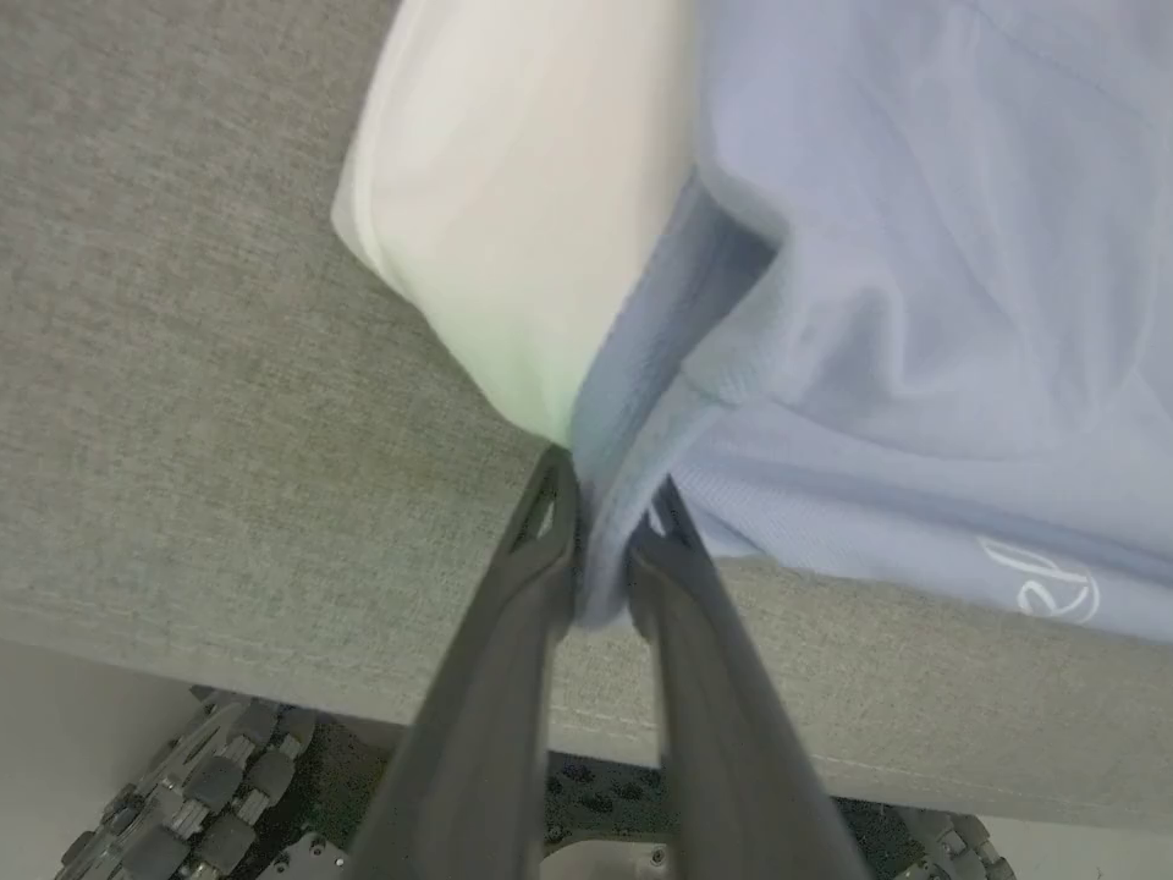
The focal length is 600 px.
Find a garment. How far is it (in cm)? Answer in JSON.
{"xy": [519, 154], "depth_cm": 11.3}
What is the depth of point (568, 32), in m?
0.111
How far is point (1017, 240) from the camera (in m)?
0.145
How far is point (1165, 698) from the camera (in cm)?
20.6
